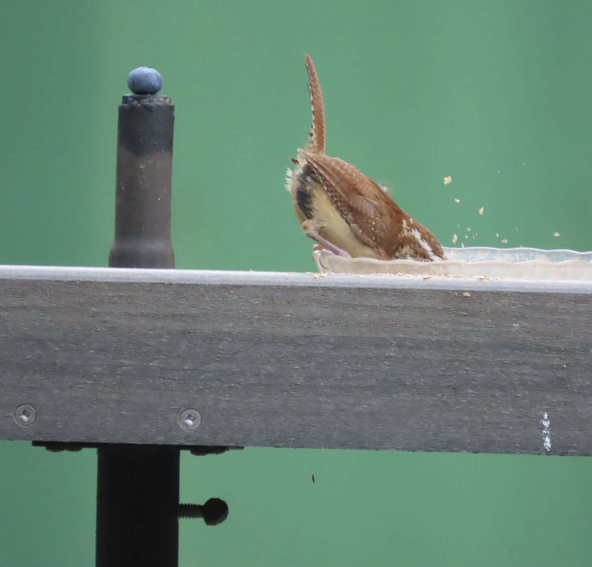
> camera to the bird distance pls
about 50.5 cm
